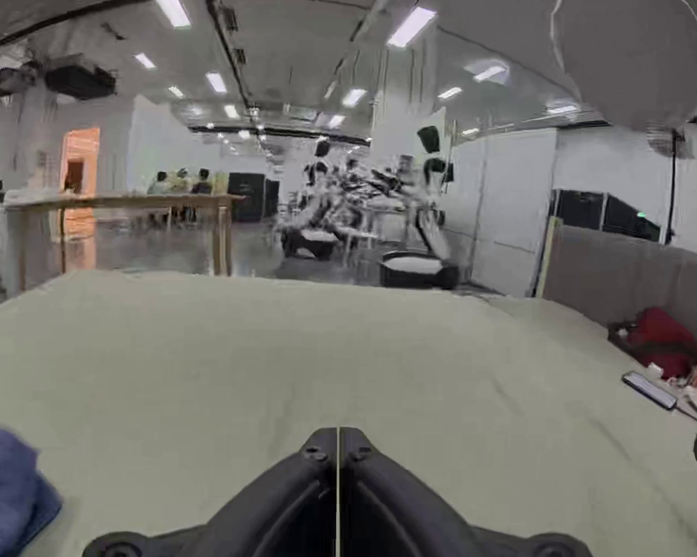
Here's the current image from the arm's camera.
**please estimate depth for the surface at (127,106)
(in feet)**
16.1 ft or so.

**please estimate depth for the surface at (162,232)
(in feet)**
17.9 ft or so.

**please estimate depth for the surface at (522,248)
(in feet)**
9.1 ft or so.

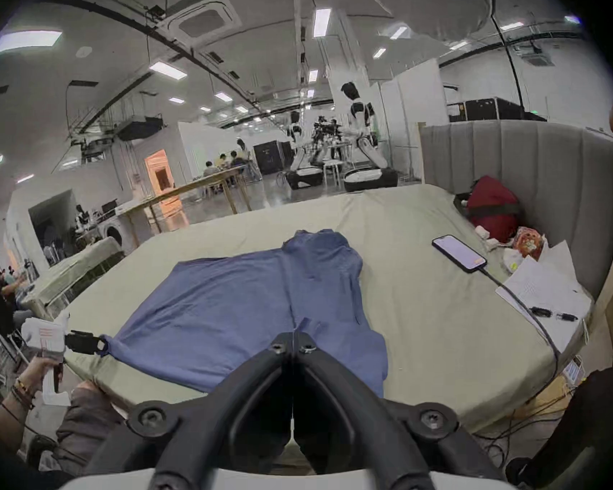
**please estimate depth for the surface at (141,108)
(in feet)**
15.8 ft or so.

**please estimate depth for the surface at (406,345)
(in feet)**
0.9 ft or so.

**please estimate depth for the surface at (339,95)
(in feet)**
15.8 ft or so.

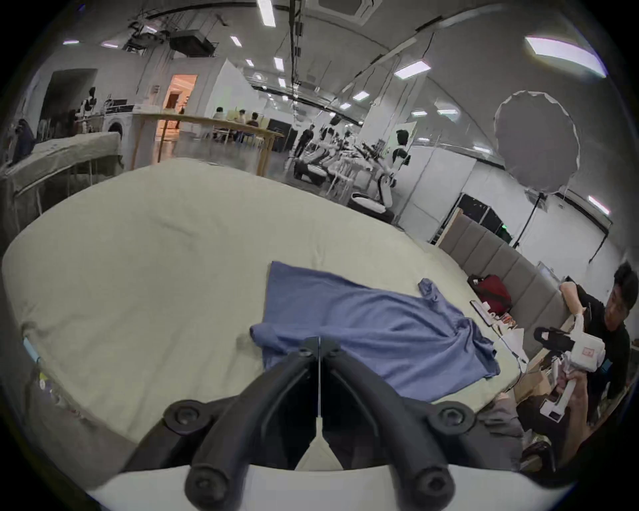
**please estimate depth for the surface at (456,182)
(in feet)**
7.7 ft or so.

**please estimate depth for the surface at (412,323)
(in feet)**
1.3 ft or so.

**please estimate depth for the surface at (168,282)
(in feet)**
0.8 ft or so.

